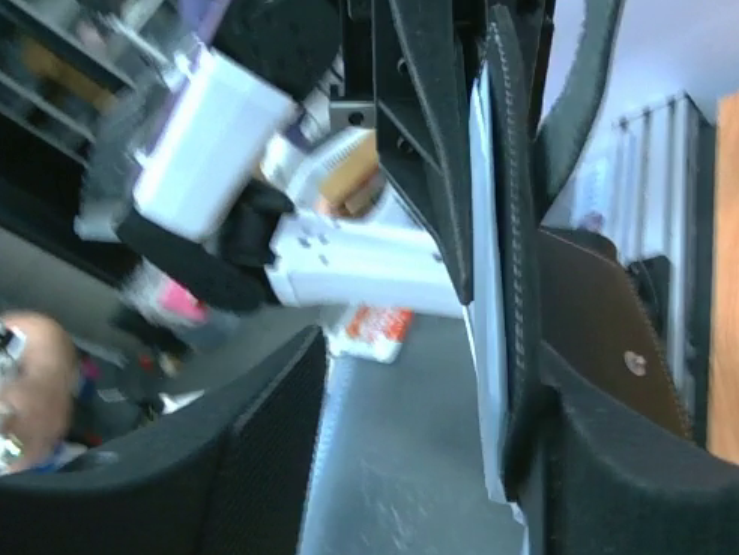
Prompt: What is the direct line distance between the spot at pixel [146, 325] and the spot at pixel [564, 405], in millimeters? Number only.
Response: 4131

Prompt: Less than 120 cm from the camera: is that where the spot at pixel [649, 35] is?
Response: Yes

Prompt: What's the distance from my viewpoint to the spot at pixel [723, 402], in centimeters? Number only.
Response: 45.2

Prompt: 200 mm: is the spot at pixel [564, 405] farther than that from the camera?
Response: No

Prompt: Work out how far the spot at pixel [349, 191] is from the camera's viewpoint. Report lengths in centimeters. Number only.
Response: 97.1

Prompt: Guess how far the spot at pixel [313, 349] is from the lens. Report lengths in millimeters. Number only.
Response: 133

